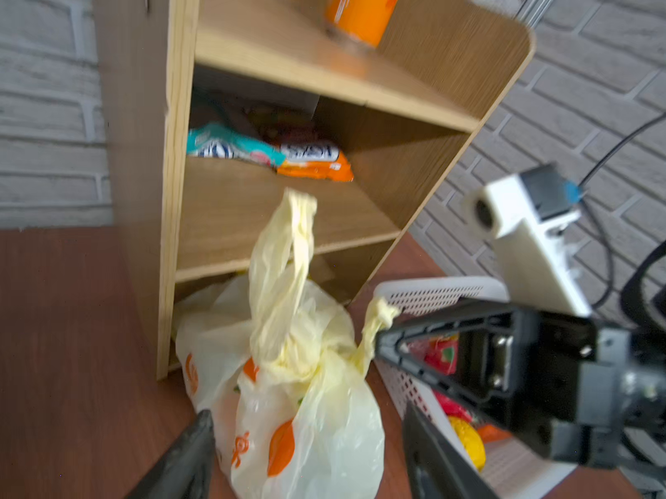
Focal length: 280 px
(1) which way does the bag @ 272,347 need to move to get to the white perforated basket @ 521,477? left or right?
Solution: right
(2) From the camera's viewpoint, does the white perforated basket @ 521,477 sit closer or farther than the bag @ 272,347?
Solution: farther
(3) For moving the bag @ 272,347 to the white perforated basket @ 521,477, state the direction in the image: up or down.
Solution: down
